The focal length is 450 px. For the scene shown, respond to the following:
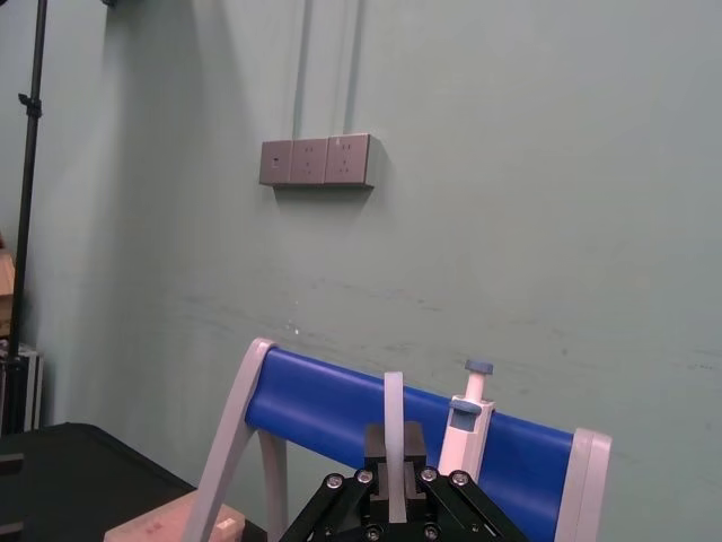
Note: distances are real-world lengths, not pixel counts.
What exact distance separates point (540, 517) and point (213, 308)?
0.898 m

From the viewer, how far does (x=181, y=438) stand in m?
1.092

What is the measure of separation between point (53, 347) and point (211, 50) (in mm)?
1123

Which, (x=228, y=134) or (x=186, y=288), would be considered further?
(x=186, y=288)

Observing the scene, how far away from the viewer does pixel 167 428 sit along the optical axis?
112.3 cm

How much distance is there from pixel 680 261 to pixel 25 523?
85.4 cm

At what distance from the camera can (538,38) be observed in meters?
0.653

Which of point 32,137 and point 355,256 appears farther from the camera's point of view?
point 32,137

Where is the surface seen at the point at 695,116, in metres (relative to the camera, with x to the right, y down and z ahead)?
(0.411, -0.201, 0.548)

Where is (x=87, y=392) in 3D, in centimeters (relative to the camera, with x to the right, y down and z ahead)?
(-85.5, 35.1, 135.5)

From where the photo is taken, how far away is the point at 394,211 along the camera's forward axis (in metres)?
0.777

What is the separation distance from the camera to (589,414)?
600mm

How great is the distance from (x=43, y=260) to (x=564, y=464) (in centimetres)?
180.5

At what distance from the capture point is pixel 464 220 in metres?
0.707

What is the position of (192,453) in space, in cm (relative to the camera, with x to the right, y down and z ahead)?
(-41.8, 42.3, 106.5)

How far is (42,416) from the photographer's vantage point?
152.4 cm

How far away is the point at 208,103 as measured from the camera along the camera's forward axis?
1.070 metres

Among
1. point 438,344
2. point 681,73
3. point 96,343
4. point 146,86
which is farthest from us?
point 96,343

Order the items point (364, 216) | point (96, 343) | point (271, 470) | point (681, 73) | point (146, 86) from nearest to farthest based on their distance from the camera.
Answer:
point (271, 470)
point (681, 73)
point (364, 216)
point (146, 86)
point (96, 343)

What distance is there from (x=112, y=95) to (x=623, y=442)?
1533 millimetres

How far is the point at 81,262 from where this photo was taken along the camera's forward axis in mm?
1396

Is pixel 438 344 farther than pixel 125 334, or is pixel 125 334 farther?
pixel 125 334

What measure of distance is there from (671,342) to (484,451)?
40.5 cm
